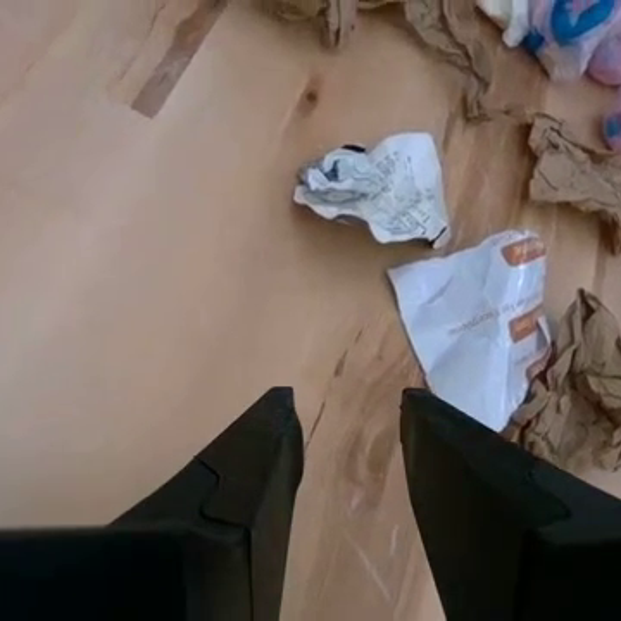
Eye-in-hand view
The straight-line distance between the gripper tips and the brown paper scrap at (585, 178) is 24 cm.
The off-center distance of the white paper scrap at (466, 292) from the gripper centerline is 6 cm to the right.
